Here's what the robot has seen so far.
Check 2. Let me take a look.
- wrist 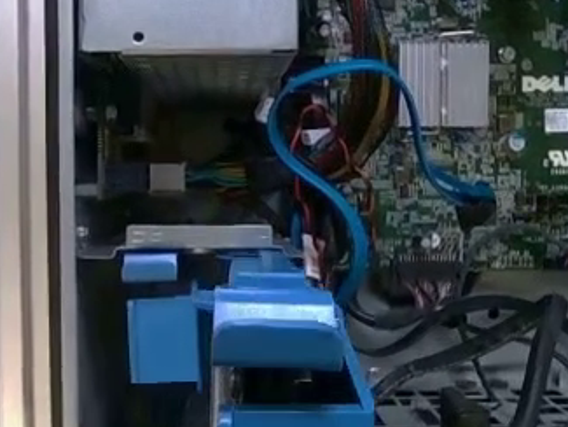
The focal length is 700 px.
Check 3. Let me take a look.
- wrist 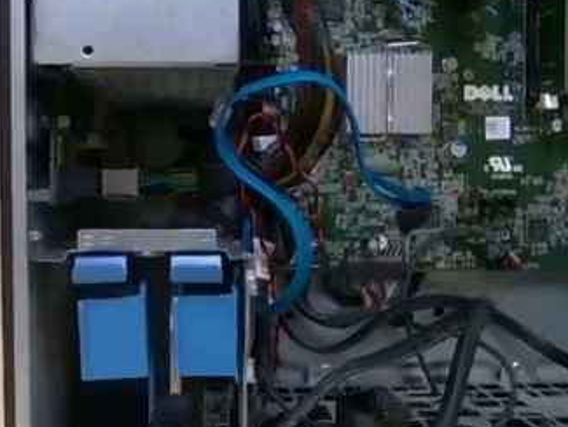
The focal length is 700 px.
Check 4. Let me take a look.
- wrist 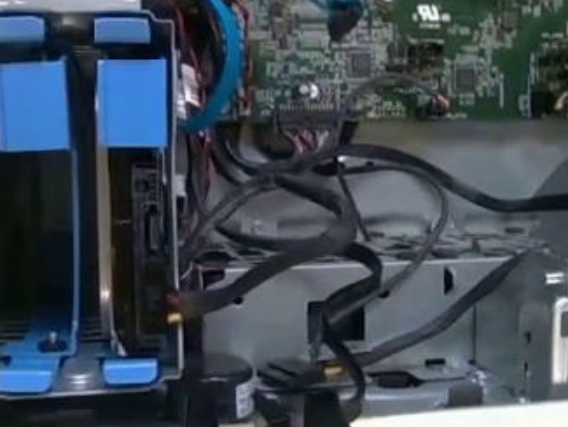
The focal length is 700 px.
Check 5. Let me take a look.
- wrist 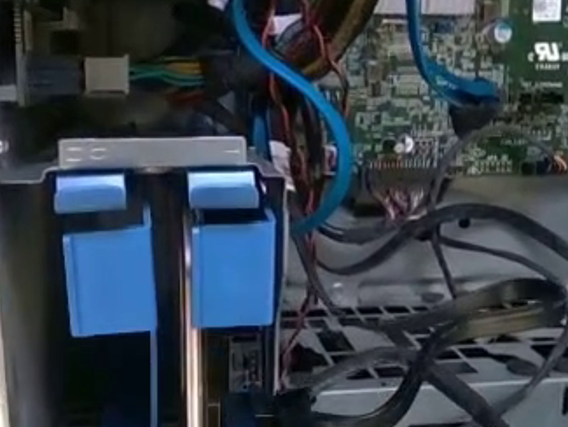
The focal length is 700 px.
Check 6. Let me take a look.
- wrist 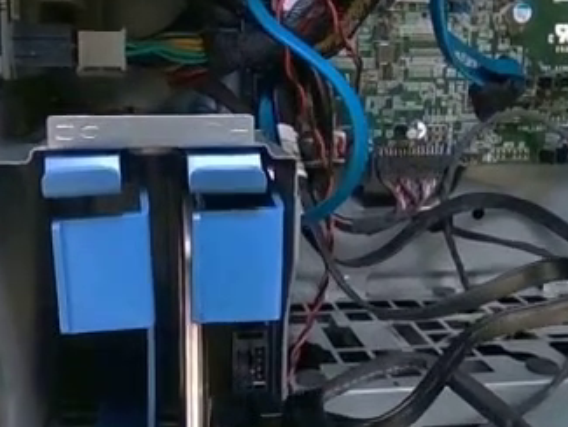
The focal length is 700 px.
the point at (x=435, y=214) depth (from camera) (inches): 12
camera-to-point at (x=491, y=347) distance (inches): 11
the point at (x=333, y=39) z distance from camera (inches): 9
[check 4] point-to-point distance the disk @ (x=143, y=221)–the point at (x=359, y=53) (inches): 7
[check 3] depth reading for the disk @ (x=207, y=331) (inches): 9
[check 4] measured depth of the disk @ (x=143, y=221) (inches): 8
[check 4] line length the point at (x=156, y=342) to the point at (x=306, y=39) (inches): 8
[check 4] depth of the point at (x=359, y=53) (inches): 14
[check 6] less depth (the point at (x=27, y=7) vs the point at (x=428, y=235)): point at (x=27, y=7)
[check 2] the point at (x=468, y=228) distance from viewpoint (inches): 14
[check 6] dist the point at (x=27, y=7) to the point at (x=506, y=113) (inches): 9
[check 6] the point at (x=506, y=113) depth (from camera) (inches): 12
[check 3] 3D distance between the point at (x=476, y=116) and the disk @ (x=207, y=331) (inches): 8
